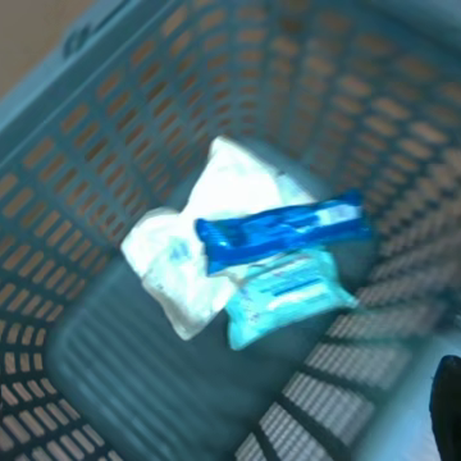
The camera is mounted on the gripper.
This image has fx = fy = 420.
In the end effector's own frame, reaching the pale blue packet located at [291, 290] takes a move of 8.3 centimetres right, 16.6 centimetres down and 28.2 centimetres forward.
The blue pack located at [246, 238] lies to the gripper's right.
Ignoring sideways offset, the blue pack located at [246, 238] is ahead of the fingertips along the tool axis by 29.0 centimetres.
